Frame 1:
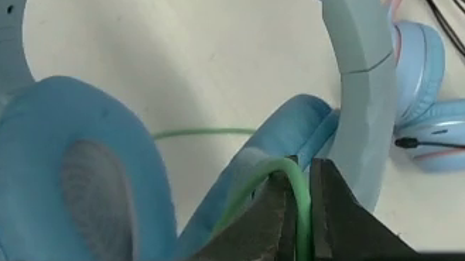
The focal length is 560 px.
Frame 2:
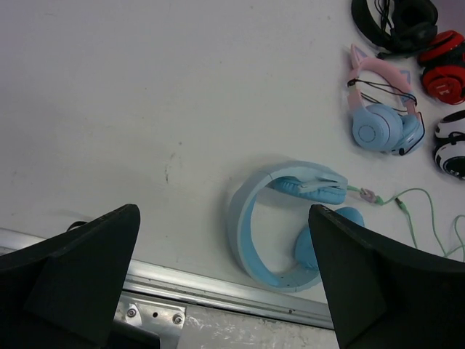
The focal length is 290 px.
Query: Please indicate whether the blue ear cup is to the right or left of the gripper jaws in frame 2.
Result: right
